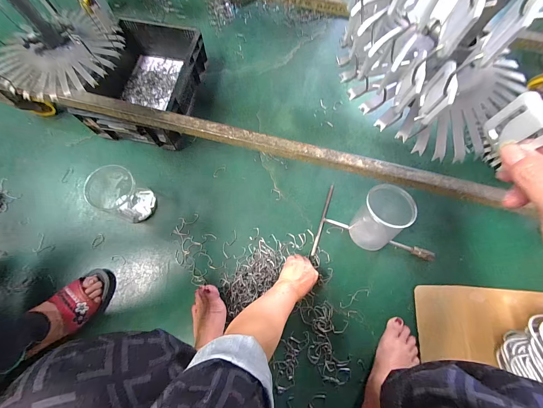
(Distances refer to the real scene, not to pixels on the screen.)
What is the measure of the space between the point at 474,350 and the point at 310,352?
373 millimetres

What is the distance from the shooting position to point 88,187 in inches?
22.06

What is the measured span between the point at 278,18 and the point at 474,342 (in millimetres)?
1102

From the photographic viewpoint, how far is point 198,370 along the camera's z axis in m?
0.236

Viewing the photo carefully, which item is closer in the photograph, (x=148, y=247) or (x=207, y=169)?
(x=148, y=247)

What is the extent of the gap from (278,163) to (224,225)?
0.223m

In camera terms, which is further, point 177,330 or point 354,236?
point 354,236

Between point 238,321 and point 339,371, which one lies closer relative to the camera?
point 238,321

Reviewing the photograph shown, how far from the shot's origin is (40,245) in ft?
2.021

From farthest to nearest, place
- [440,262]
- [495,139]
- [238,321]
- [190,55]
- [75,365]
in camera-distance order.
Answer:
[190,55] → [440,262] → [238,321] → [75,365] → [495,139]

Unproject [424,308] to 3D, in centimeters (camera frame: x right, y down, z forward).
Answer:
(35.7, 24.2, 59.0)

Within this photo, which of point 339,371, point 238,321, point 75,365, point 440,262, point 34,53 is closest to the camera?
point 75,365

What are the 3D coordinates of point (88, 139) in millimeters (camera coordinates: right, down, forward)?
(-525, -185, 727)

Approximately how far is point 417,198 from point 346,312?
330 mm

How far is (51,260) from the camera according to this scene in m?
0.612

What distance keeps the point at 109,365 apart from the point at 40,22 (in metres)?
0.508

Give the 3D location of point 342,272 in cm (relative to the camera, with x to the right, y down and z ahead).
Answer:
(17.1, 16.5, 61.2)

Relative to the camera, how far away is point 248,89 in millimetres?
784

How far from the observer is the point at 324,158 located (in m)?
0.535

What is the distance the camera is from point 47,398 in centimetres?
18.9

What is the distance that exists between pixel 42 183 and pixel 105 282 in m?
0.344

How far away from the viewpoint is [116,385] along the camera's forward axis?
0.713 feet

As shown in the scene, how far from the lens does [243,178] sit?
68.9 centimetres
